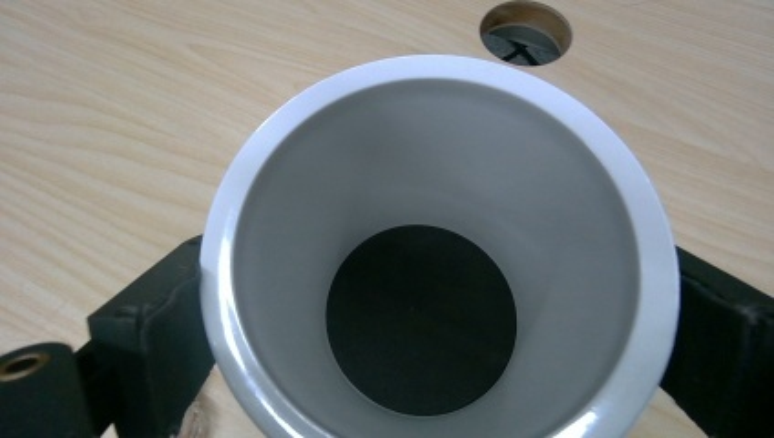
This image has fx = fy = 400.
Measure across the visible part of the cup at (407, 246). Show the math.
Real span ~ 8.2 cm
Opposite edges: (203, 246), (672, 246)
Span in pixels = 672 - 203 = 469 px
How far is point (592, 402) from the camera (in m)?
0.06
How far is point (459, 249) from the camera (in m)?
0.13
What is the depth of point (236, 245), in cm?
7.3
